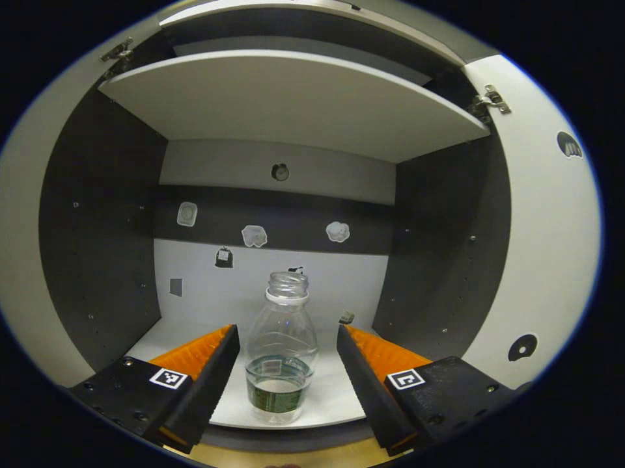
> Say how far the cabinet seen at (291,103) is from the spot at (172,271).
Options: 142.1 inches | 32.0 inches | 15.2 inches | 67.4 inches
15.2 inches
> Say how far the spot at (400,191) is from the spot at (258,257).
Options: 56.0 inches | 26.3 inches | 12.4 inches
12.4 inches
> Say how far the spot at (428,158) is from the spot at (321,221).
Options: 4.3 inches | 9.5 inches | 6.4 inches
9.5 inches
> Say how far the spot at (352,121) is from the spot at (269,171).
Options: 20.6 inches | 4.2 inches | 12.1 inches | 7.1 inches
7.1 inches
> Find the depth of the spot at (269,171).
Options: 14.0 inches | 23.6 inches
14.0 inches
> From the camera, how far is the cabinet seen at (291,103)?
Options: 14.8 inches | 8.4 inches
8.4 inches
